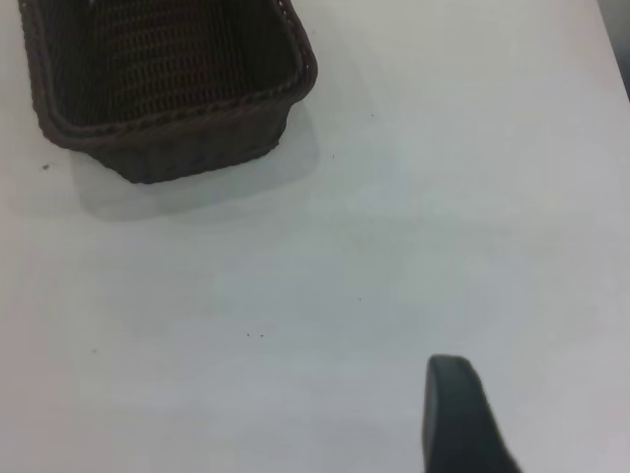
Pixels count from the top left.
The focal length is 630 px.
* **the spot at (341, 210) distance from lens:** 514 mm
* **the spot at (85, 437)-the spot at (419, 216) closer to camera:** The spot at (85, 437)
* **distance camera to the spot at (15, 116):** 550 mm
